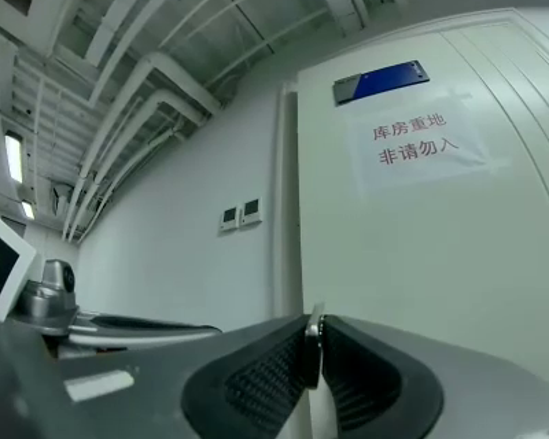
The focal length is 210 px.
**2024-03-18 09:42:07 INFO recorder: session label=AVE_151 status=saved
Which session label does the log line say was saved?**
The saved session label is AVE_151.

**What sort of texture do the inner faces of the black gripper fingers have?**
They have a fine, grid-like bumpy texture.

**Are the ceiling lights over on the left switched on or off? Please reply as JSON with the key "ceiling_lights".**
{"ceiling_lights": "on"}

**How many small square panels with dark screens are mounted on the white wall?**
Two panels

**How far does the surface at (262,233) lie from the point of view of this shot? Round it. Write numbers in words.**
Sixty-four centimetres

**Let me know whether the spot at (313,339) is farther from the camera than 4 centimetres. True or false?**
True

